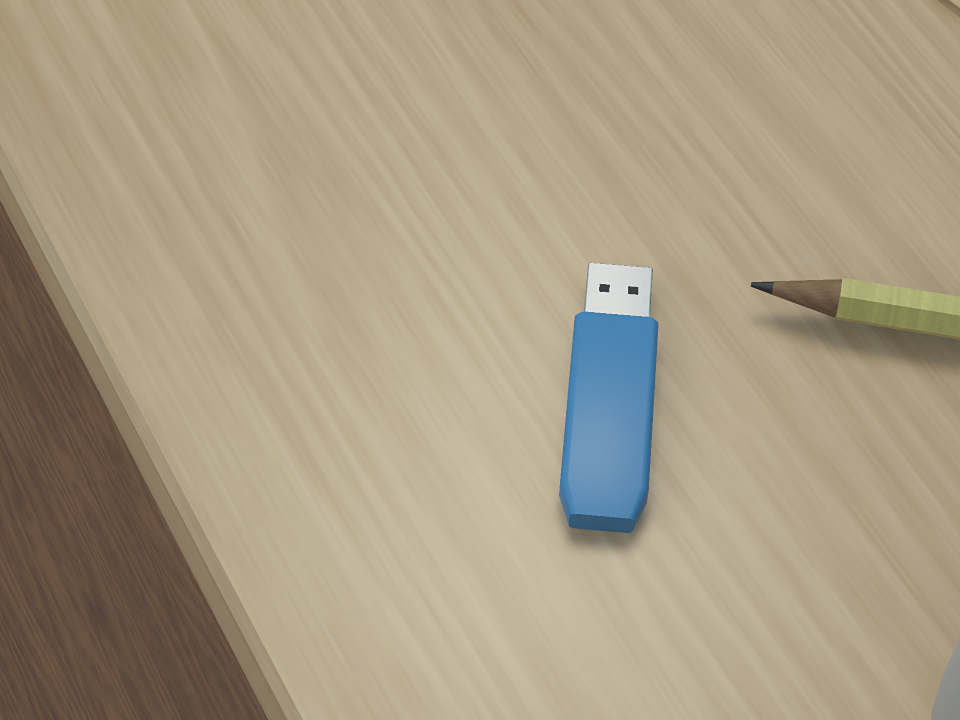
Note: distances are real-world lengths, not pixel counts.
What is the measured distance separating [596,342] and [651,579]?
45 mm

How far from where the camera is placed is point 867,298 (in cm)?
36.7

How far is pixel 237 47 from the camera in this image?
413 mm

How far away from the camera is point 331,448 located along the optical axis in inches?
14.18

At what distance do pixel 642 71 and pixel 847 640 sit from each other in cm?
12.9

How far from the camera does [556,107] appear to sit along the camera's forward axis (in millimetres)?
404

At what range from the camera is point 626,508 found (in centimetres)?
34.6

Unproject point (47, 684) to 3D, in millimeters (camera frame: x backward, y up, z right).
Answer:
(-1034, -165, -220)

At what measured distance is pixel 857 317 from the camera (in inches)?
14.49

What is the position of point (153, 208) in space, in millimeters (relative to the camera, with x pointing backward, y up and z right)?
(-390, 29, -62)

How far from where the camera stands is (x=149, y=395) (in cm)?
36.6

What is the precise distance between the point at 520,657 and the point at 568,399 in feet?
0.158

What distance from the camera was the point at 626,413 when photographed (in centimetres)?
35.6

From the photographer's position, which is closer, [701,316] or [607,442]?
[607,442]

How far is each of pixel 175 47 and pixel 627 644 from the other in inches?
6.23

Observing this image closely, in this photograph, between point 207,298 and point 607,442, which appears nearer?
point 607,442

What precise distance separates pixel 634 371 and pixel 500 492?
0.032 m

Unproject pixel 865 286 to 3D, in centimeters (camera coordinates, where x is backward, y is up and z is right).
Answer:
(-36.8, 1.3, 7.0)

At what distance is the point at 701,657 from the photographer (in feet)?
1.109

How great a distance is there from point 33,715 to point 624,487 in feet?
2.422
